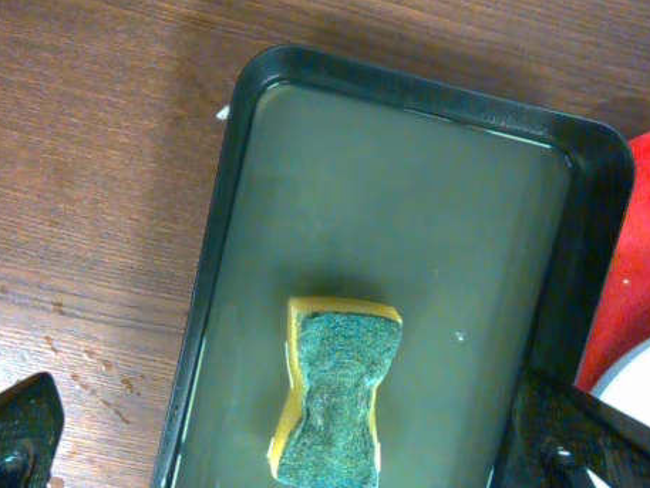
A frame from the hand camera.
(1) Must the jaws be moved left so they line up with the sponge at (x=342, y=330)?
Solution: no
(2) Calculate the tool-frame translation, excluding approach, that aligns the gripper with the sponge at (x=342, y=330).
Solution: 1.0 in to the right, then 2.7 in down
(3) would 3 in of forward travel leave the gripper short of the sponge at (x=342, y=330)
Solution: yes
